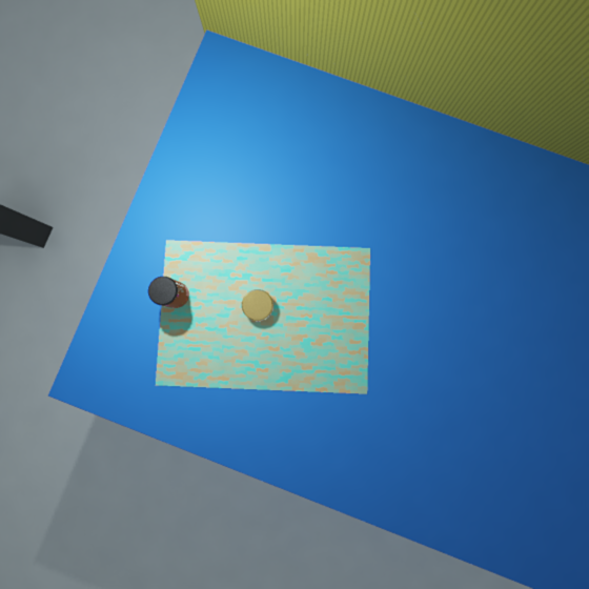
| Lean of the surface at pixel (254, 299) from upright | 90° |
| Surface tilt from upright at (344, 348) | 90° |
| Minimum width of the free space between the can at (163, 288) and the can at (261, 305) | 149mm |
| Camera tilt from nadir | 6° |
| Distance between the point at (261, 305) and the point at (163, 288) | 249mm |
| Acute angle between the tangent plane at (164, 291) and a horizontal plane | 0° |
